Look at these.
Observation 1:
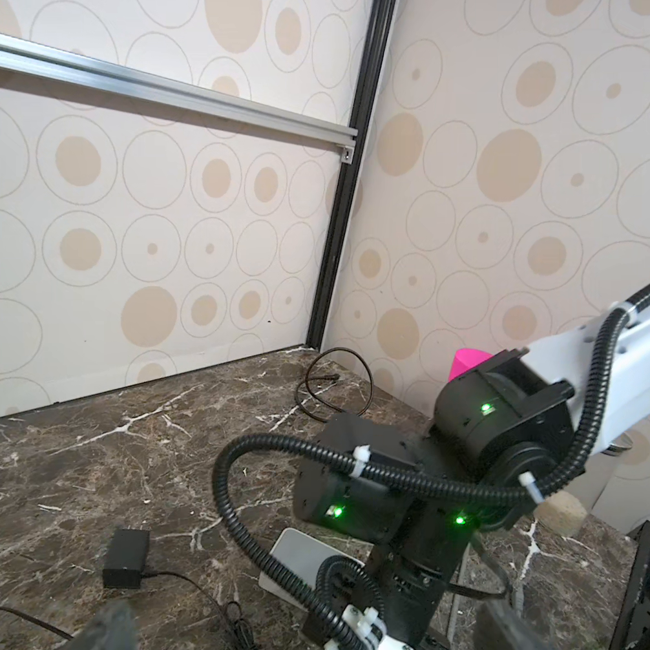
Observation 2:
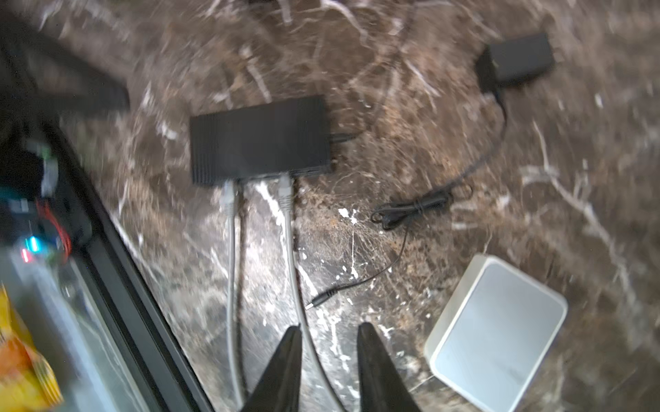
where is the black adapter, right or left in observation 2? right
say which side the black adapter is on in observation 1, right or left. left
